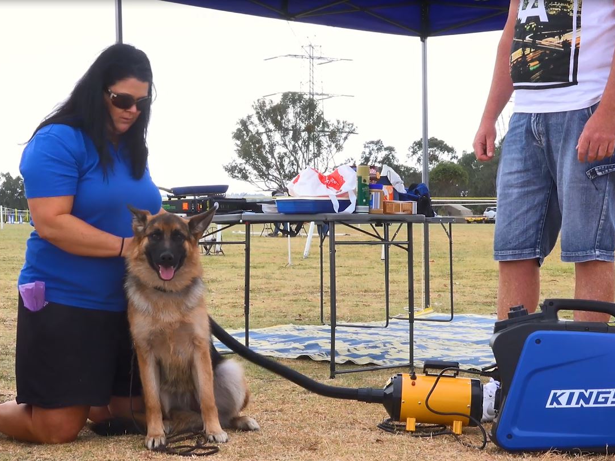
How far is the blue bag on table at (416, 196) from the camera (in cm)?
613.3
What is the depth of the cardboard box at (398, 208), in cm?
529.3
